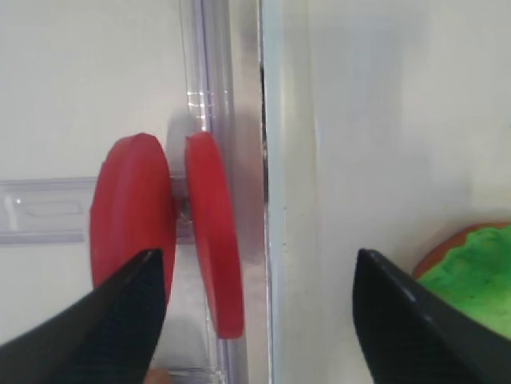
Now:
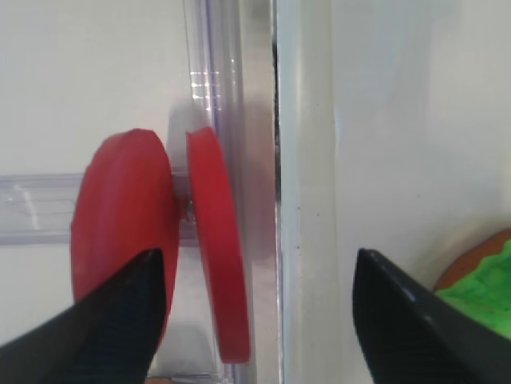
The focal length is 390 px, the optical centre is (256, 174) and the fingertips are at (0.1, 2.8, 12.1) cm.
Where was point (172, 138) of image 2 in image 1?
[169, 145]
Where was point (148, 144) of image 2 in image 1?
[151, 148]
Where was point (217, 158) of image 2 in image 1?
[215, 159]
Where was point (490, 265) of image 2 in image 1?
[454, 256]
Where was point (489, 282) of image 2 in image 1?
[454, 271]
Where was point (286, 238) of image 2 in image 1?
[273, 236]
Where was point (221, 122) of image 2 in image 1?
[215, 128]
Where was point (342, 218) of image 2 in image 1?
[325, 217]
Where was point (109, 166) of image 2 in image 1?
[121, 166]
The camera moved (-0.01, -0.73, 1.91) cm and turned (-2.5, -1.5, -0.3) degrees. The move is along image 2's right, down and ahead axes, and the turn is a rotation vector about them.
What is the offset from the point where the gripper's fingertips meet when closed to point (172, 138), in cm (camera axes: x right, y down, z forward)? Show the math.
In image 1: (169, 145)
Lens distortion: small, but there's too little parallax to triangulate reliably
Depth ≈ 17.6 cm
Right of the camera = (x - centre x) * depth / focal length = (172 - 256) * 17.6 / 390 = -3.8 cm
Down from the camera = (y - centre y) * depth / focal length = (138 - 174) * 17.6 / 390 = -1.6 cm
Offset = (right, down, depth) - fingertips = (-3.8, -1.6, 17.6) - (0.1, 2.8, 12.1) = (-3.9, -4.4, 5.5) cm
Is that point where the fingertips would close? no
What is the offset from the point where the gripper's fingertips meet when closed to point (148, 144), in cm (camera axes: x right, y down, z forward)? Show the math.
In image 1: (151, 148)
Lens distortion: small
Corrected for the turn = (151, 148) rotated by (2.5, 1.5, 0.3) degrees = (162, 131)
Shift in x = 162 - 148 = 14 px
Pixels from centre = 162 - 256 = -94 px
Depth = (focal length * move right - pixels from centre * move ahead) / shift = (390 * (-0.01) - (-94) * 1.91) / 14 = (-3.9 - (-179.54)) / 14 = 175.64 / 14 = 12.5 cm
Right of the camera = (x - centre x) * depth / focal length = (148 - 256) * 12.5 / 390 = -3.5 cm
Down from the camera = (y - centre y) * depth / focal length = (144 - 174) * 12.5 / 390 = -1.0 cm
Offset = (right, down, depth) - fingertips = (-3.5, -1.0, 12.5) - (0.1, 2.8, 12.1) = (-3.6, -3.8, 0.4) cm
Is that point where the fingertips would close? no
